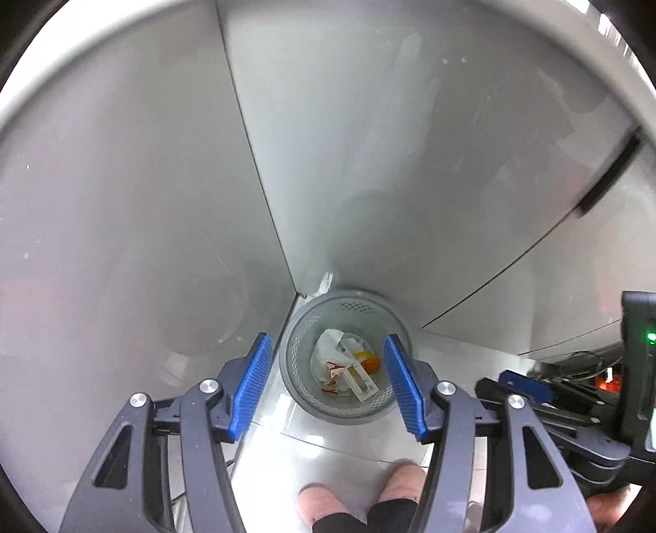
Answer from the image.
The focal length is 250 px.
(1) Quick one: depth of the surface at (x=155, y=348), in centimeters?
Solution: 16.6 cm
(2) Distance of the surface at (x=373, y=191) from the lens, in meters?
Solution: 0.230 m
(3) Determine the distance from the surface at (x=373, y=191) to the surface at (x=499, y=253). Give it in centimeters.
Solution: 15.8 cm
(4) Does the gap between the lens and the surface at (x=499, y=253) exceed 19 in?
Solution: No
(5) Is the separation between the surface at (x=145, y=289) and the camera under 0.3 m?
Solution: Yes
